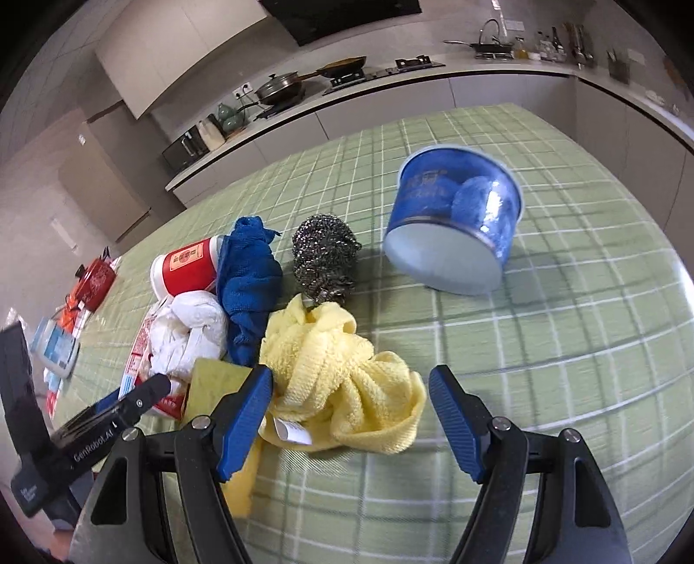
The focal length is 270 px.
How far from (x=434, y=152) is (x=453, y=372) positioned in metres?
0.119

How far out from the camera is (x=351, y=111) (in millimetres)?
1194

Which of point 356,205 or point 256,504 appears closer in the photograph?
point 256,504

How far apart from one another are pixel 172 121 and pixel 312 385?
2684 millimetres

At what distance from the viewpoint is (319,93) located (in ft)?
4.218

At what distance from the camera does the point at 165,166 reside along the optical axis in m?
1.702

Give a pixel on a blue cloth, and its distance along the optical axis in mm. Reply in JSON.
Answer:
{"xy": [249, 278], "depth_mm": 189}

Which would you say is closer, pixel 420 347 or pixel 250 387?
pixel 250 387

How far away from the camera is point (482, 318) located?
142 millimetres

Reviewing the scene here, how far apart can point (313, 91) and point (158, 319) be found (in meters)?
1.916

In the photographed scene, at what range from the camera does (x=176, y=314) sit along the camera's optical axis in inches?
7.09

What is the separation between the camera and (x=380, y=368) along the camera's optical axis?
11.9cm

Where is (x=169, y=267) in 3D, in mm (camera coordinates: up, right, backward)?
(30, -173, -214)

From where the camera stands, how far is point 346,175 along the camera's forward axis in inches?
12.04

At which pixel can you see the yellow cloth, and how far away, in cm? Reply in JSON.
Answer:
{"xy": [338, 382], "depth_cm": 11.7}

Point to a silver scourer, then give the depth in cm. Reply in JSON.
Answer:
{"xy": [323, 259], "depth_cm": 16.7}

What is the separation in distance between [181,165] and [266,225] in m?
2.040

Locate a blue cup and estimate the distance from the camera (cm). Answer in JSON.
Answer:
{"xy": [456, 225], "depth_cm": 10.6}

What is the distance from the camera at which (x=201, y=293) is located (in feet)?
0.648

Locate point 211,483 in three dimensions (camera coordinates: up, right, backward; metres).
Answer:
(-0.047, -0.035, -0.049)

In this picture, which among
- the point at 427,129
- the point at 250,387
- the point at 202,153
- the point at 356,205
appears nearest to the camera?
the point at 250,387
